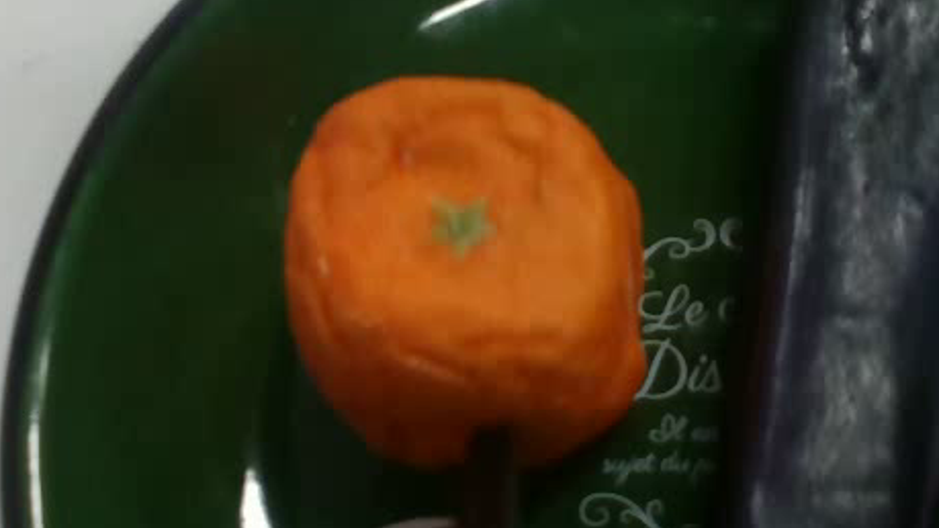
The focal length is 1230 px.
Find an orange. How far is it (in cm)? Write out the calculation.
Pixel: (463, 269)
Endpoints: (285, 275), (643, 267)
Span in pixels = sqrt((643 - 285)^2 + (275 - 267)^2) = 358 px
True span ≈ 5.7 cm
Distance = focal length * true span / span in pixels = 1230 * 5.7 / 358 = 19.6 cm
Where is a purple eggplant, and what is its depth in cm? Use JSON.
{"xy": [870, 310], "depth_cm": 19.1}
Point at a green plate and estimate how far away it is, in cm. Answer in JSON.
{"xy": [136, 432], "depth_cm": 20.1}
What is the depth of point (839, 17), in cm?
21.0
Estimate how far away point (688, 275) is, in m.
0.229
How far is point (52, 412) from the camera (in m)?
0.192
